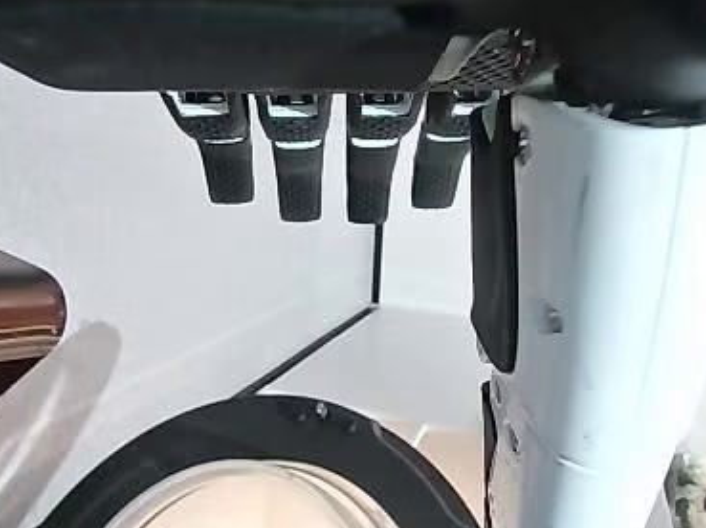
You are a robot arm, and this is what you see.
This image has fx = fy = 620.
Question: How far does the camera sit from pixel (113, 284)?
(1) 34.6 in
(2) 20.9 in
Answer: 1

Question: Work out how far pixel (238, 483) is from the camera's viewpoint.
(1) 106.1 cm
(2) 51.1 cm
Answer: 2

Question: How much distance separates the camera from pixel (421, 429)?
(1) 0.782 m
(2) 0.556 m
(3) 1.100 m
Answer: 3

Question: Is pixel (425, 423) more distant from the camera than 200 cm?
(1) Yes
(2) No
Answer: 2

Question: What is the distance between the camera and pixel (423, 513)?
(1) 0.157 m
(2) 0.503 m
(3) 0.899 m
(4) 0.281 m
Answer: 2

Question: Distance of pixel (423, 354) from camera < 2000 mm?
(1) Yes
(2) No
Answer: 1

